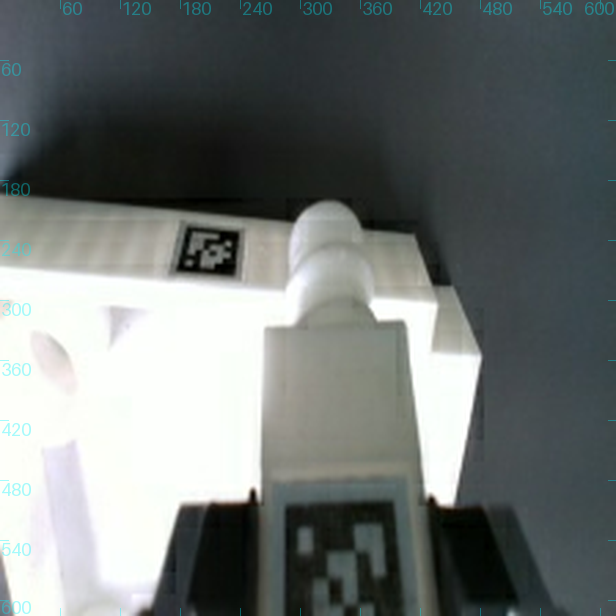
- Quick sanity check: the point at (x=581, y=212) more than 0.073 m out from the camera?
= yes
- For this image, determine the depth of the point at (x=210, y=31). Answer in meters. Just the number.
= 0.151
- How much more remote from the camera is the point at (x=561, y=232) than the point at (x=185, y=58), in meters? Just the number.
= 0.030
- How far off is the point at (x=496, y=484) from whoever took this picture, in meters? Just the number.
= 0.221
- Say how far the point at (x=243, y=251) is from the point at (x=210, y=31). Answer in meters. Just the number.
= 0.044
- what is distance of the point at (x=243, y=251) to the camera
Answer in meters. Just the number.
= 0.159
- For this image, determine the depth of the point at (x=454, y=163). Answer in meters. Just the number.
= 0.171
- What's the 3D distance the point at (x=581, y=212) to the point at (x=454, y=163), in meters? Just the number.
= 0.057
